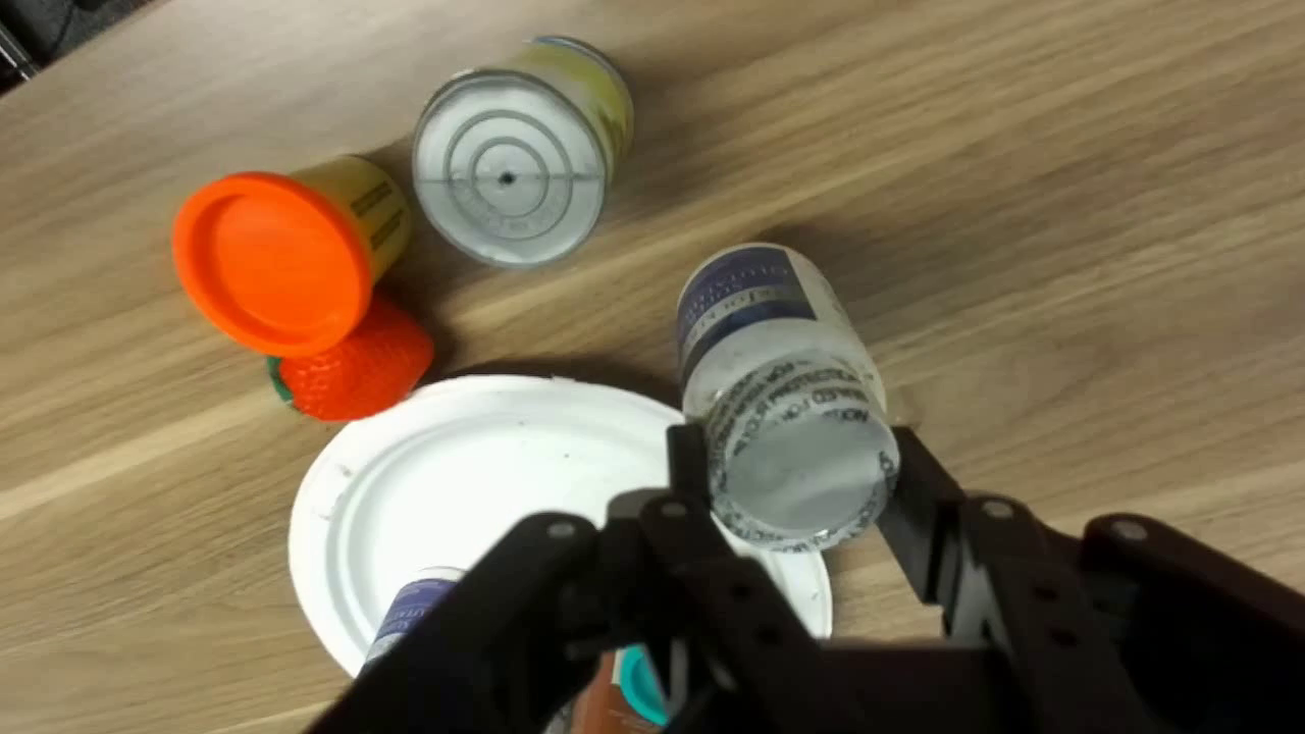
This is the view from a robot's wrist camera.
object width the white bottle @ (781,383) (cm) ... 4.0
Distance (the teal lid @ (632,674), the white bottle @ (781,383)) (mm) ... 158
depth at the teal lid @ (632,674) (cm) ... 26.7
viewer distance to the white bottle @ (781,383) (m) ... 0.155
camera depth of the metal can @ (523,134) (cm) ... 16.6
